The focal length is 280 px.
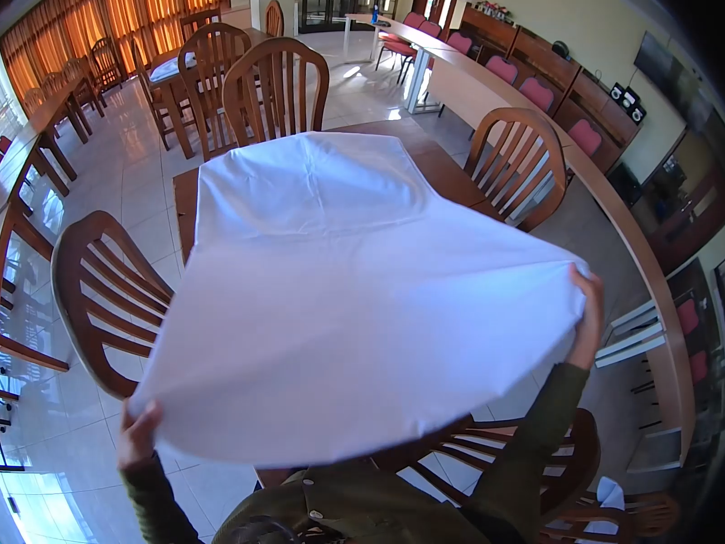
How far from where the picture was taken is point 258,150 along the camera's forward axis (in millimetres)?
800

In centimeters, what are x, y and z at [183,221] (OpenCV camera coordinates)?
(-50.8, -15.1, 67.6)

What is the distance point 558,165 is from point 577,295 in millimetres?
687

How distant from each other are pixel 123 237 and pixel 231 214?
310 mm

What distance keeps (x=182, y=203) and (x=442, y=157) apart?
0.939m

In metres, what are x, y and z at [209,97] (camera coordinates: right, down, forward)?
(-0.939, -1.140, 1.339)

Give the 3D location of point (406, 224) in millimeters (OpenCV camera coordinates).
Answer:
(122, -130, 760)

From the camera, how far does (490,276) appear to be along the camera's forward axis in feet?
1.458

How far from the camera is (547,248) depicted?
16.57 inches

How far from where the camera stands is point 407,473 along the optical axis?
659 millimetres

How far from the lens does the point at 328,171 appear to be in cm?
80.1

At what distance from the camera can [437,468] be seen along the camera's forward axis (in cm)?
113.2

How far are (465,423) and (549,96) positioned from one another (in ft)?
9.534

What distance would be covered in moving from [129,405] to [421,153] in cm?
110.5

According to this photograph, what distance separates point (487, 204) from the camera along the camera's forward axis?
3.159ft

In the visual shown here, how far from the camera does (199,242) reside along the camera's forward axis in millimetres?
637

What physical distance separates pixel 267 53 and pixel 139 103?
4.315 meters

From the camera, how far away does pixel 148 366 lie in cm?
24.3
